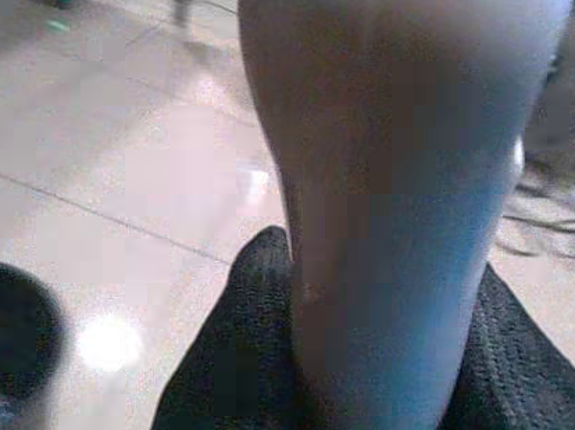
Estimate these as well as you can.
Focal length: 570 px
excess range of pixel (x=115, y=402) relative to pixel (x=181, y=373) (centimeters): 74
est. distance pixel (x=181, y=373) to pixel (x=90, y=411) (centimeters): 80
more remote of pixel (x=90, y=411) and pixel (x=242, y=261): pixel (x=90, y=411)
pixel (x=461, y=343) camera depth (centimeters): 6
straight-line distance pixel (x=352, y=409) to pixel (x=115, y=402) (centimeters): 82
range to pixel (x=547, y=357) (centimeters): 6
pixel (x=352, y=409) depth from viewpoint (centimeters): 6
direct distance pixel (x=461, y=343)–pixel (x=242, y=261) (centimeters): 3
